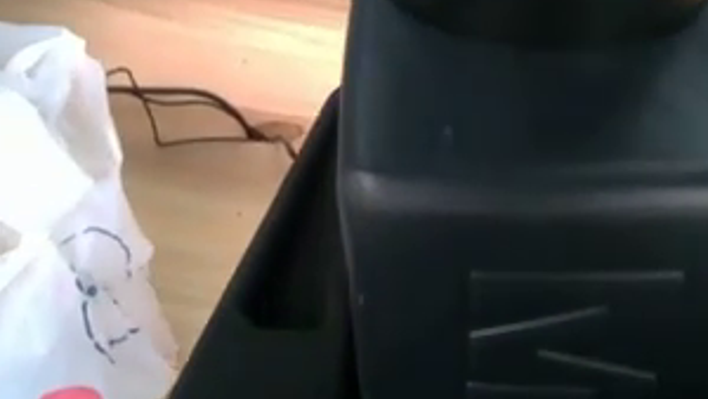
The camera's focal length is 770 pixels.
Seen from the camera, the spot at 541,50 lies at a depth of 2.6 inches.
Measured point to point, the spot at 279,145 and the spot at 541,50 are 22.1 inches apart.
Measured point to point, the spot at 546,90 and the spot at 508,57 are 0.2 inches apart.
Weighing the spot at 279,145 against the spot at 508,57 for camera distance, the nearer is the spot at 508,57.
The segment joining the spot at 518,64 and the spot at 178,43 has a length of 25.4 inches.
